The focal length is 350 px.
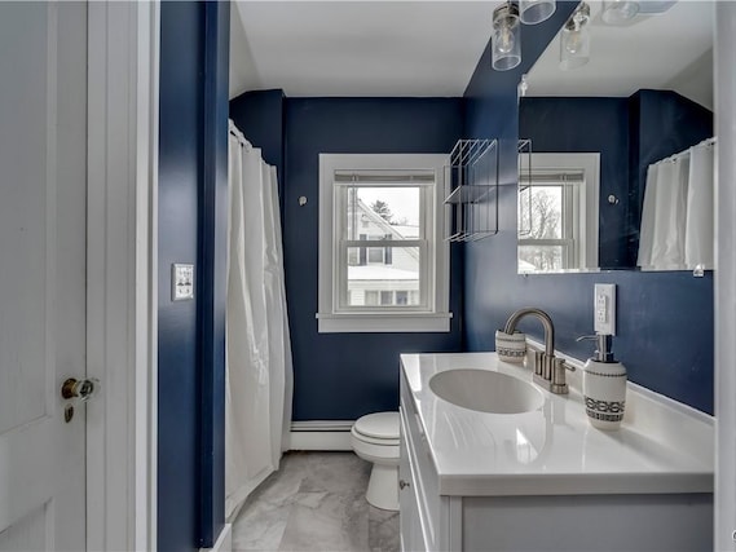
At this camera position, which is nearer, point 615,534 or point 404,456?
point 615,534

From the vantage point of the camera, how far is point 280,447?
6.80 feet

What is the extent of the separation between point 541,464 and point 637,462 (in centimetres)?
18

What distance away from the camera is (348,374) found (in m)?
2.34

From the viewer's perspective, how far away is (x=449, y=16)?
5.35 feet

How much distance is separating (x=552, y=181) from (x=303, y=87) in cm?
170

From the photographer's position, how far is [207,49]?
1250 millimetres

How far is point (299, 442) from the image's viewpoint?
7.55 feet

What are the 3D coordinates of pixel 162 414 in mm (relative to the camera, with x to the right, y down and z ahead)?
(-580, 390, 991)

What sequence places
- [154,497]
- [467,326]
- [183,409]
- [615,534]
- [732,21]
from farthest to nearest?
[467,326], [183,409], [154,497], [615,534], [732,21]

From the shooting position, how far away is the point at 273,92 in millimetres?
2241

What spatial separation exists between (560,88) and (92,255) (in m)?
1.41

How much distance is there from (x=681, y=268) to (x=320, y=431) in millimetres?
2130

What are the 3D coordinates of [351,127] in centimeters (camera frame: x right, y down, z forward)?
(-11, -100, 234)

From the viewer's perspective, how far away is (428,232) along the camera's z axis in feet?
7.84

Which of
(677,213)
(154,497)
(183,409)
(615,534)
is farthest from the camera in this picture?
(183,409)

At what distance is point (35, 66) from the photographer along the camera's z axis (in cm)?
69

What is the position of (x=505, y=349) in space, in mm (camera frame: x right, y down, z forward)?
(536, 287, 1364)

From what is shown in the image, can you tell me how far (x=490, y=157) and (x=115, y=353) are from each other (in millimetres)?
1783

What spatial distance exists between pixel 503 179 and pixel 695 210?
1.03m

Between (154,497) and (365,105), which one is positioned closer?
(154,497)

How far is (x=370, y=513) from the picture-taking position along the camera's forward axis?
5.55ft

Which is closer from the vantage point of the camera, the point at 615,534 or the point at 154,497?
the point at 615,534
